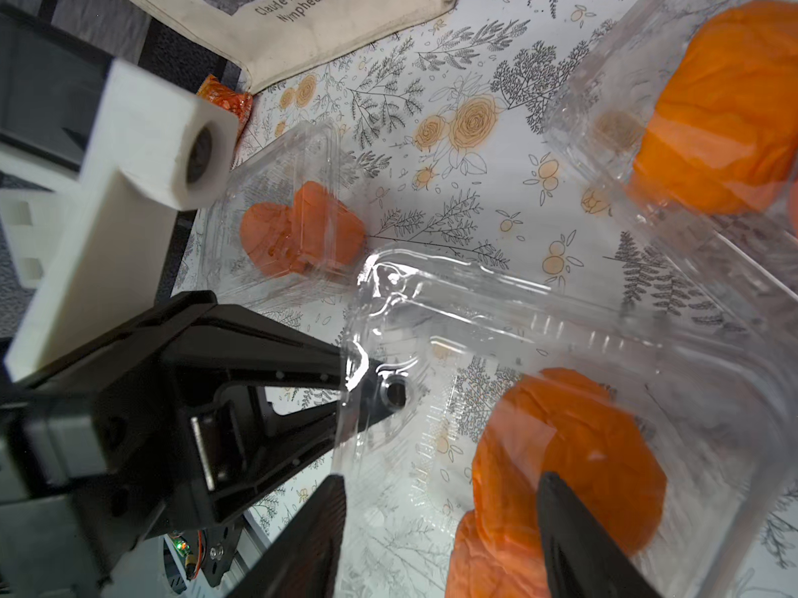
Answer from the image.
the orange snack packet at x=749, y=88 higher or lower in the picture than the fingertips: higher
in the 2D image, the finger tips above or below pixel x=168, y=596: above
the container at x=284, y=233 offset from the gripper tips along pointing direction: 220 mm
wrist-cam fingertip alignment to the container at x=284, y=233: left: 134 mm; up: 8 mm
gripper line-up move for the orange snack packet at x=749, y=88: right: 111 mm; up: 98 mm
